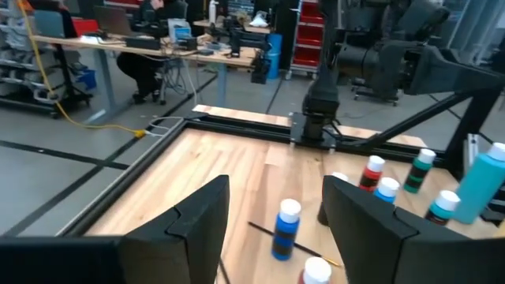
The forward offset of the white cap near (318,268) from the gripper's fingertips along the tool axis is 115 mm.
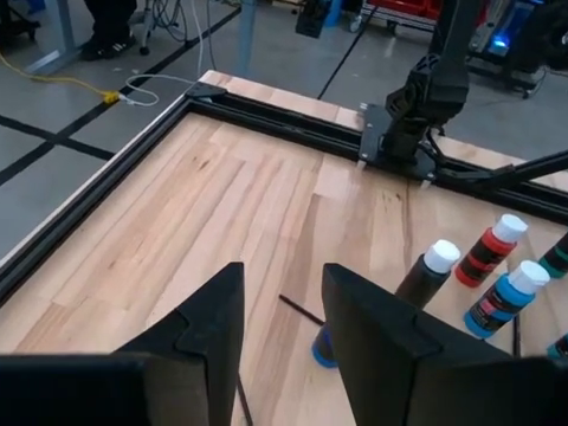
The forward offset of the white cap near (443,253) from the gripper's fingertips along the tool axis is 238 mm.
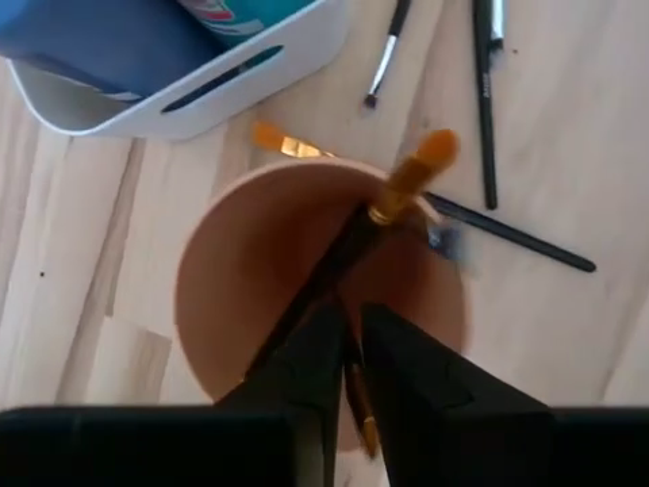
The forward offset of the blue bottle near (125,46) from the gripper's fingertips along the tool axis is 54 mm.
